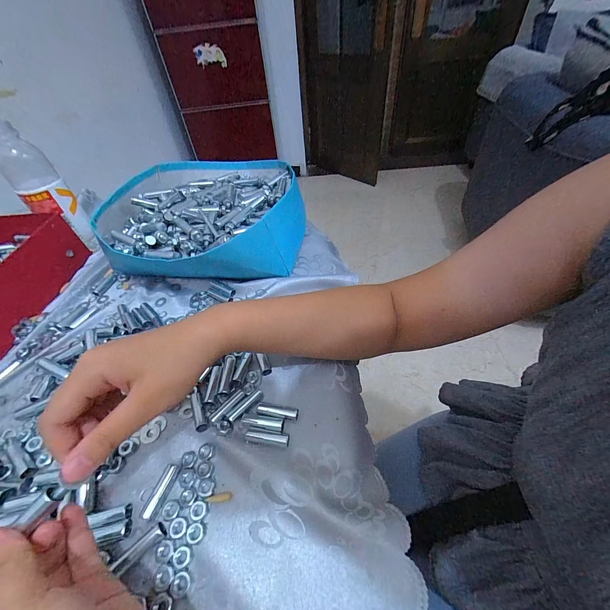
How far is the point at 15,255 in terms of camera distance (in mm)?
373

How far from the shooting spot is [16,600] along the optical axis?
0.403 feet

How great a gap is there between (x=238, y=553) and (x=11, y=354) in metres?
0.354

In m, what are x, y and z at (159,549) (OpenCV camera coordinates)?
(-0.106, 0.178, 0.203)

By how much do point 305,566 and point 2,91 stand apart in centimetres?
136.8

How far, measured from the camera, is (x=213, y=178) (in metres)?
0.511

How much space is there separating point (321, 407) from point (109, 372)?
0.589 ft

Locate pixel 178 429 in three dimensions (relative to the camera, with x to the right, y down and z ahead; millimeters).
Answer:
(-120, 119, 264)

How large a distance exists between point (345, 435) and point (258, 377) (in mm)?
105

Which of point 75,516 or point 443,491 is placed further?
point 443,491

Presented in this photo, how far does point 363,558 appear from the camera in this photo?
0.638 ft

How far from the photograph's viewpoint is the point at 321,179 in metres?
2.458

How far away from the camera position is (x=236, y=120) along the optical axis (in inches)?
70.02

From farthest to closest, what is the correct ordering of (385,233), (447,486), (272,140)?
1. (272,140)
2. (385,233)
3. (447,486)

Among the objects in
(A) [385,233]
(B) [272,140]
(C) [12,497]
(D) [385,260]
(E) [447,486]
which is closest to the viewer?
(C) [12,497]

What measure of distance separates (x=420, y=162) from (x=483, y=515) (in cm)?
275.1

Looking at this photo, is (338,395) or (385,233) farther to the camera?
(385,233)

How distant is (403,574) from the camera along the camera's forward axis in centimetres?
18.8

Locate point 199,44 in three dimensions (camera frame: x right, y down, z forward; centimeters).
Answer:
(-50.5, -124.1, 132.7)

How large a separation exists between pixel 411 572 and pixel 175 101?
194.9 cm

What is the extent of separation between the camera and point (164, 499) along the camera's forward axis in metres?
0.225

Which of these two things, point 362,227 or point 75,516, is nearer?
point 75,516

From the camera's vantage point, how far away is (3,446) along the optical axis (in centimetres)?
26.2
